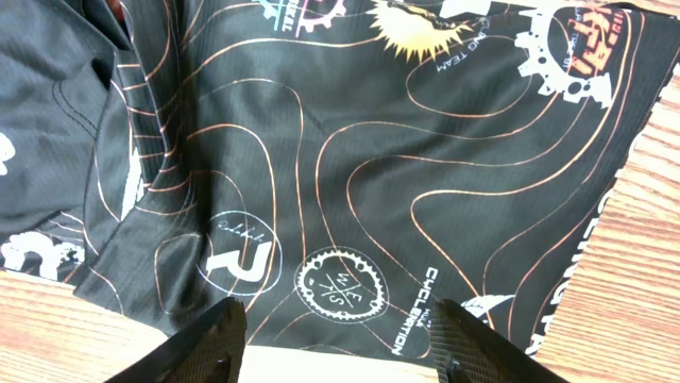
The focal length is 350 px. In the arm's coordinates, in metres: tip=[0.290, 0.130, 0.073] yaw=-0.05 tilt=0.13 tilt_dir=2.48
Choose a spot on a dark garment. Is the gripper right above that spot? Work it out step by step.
Dark garment: pixel (334, 160)
Spot straight below the gripper: (352, 220)
Error right in the picture ≈ -0.009 m
Error up in the picture ≈ 0.027 m
Picture right, in the arm's axes = (cos(yaw), sin(yaw)) = (cos(-0.05), sin(-0.05)) = (0.999, -0.050)
Picture up, in the arm's axes = (-sin(yaw), cos(yaw)) = (0.050, 0.999)
Move = error right · picture right + error up · picture up = -0.009 · (0.999, -0.050) + 0.027 · (0.050, 0.999) = (-0.008, 0.027) m
Goal = tip + move = (0.290, 0.130) + (-0.008, 0.027) = (0.282, 0.157) m
Length of the move = √((-0.008)² + 0.027²) = 0.028 m
Lined up (within 0.02 m)? 0.028 ≥ 0.02, so no
